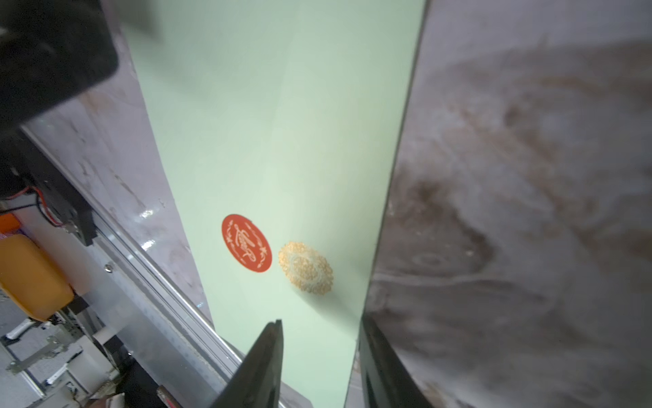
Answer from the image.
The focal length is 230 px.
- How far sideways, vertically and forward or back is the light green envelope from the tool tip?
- 1.4 centimetres left, 8.6 centimetres up, 1.2 centimetres forward
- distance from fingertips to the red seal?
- 5.0 centimetres
